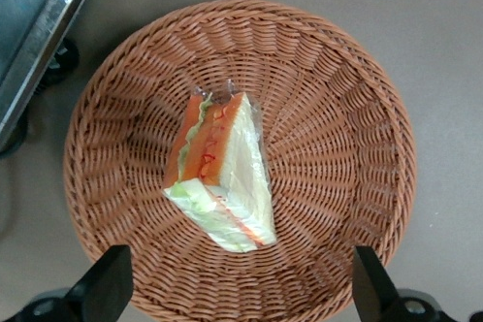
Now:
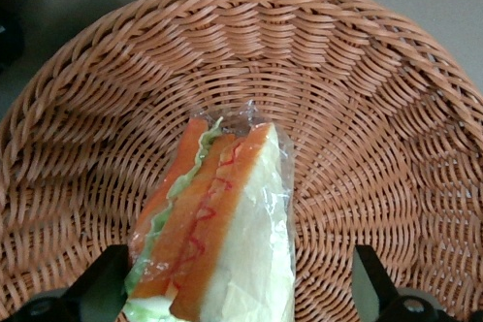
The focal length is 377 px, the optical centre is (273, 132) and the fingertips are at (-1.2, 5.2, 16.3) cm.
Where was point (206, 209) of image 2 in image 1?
[210, 141]
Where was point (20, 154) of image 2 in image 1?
[88, 126]
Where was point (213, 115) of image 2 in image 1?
[206, 92]
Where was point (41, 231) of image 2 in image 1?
[103, 177]
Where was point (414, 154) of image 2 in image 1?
[347, 107]
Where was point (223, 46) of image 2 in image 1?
[207, 46]
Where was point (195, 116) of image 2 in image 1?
[194, 94]
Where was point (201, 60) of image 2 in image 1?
[194, 56]
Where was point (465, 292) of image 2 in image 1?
[385, 196]
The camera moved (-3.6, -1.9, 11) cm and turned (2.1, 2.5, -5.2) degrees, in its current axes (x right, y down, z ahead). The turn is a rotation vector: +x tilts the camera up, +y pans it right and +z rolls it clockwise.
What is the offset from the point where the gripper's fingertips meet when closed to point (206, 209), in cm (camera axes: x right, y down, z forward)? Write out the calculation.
Same point in image 1: (210, 141)
Lens distortion: small
Without the rotation = (210, 141) rotated by (-2.1, -2.5, 5.2) degrees = (192, 148)
Parallax in y = 148 - 209 = -61 px
Pixels from centre = 148 - 132 = 16 px
Depth = (focal length × move down - pixels from centre × move ahead) / parallax = (377 × (-1.9) - 16 × 11) / (-61) = (-716.3 - 176) / (-61) = -892.3 / (-61) = 14.6 cm
Right of the camera = (x - centre x) × depth / focal length = (206 - 273) × 14.6 / 377 = -2.6 cm
Down from the camera = (y - centre y) × depth / focal length = (209 - 132) × 14.6 / 377 = 3.0 cm
Offset = (right, down, depth) - fingertips = (-2.6, 3.0, 14.6) - (-1.2, 5.2, 16.3) = (-1.4, -2.2, -1.7) cm
Between the fingers? no
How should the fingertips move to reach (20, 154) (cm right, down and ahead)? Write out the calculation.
Same point in image 1: (88, 126)
Lens distortion: small
Without the rotation = (88, 126) rotated by (-2.1, -2.5, 5.2) degrees = (68, 122)
Parallax in x = 68 - 20 = 48 px
Pixels from centre = 68 - 273 = -205 px
Depth = (focal length × move right - pixels from centre × move ahead) / parallax = (377 × (-3.6) - (-205) × 11) / 48 = (-1357.2 - (-2255)) / 48 = 897.8 / 48 = 18.7 cm
Right of the camera = (x - centre x) × depth / focal length = (20 - 273) × 18.7 / 377 = -12.5 cm
Down from the camera = (y - centre y) × depth / focal length = (154 - 132) × 18.7 / 377 = 1.1 cm
Offset = (right, down, depth) - fingertips = (-12.5, 1.1, 18.7) - (-1.2, 5.2, 16.3) = (-11.3, -4.1, 2.4) cm
Between the fingers? no
